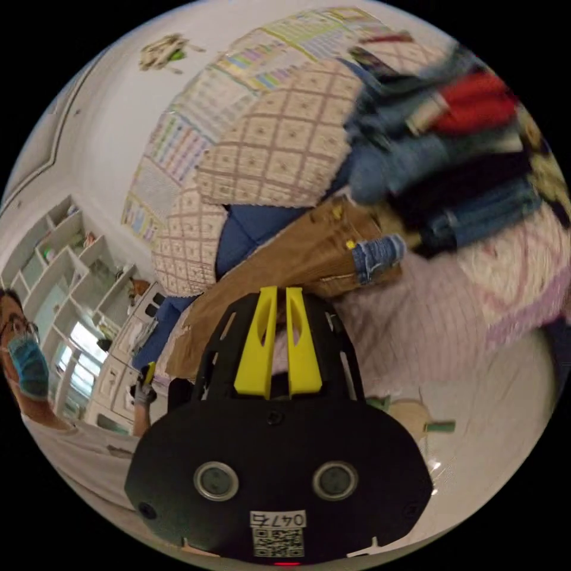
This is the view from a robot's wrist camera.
Input: camera to the spot at column 153, row 228 longer than camera to the spot at column 239, row 149? (Y/N)
Output: Y
Input: What's the straight distance from the spot at column 284, row 181 over to the spot at column 153, row 228?
Output: roughly 153.2 centimetres
Input: Can you tell how far the spot at column 275, row 226 is from the camera?
Output: roughly 75.2 centimetres
Input: What's the range from the camera to the spot at column 366, row 171?
Output: roughly 20.7 centimetres
Input: what depth is the spot at column 322, row 201 at
Output: roughly 63.4 centimetres
Input: From where this photo was taken, how far away is the spot at column 284, row 181?
Output: roughly 59.9 centimetres
Input: Looking at this photo, what's the depth of the spot at column 173, row 373?
Output: roughly 68.5 centimetres
